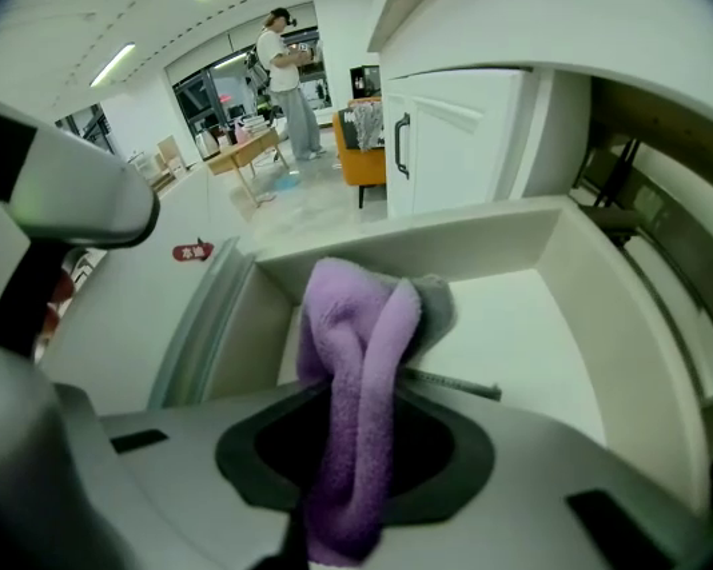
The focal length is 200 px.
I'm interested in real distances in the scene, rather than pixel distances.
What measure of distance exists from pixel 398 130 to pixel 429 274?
1.110 feet

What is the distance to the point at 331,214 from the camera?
1170mm

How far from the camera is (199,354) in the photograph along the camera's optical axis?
85mm

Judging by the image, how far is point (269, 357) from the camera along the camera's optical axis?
0.130m

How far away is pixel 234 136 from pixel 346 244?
1.967 meters

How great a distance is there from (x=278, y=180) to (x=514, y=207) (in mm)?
2017

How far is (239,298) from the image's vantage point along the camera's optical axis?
11.3 centimetres

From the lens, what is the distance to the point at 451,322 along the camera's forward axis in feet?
0.428

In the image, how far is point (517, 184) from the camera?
0.345ft

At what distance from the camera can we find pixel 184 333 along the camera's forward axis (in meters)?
0.081

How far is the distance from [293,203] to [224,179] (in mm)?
1688

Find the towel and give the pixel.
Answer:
[359, 357]

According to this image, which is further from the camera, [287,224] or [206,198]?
[287,224]

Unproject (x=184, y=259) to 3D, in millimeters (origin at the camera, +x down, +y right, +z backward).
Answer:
(-13, -94, -91)

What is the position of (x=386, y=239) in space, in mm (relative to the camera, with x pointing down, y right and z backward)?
(-26, 17, -114)

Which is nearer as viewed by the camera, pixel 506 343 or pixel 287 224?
pixel 506 343

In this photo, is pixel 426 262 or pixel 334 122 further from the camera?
pixel 334 122

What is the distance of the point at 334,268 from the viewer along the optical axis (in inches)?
4.55
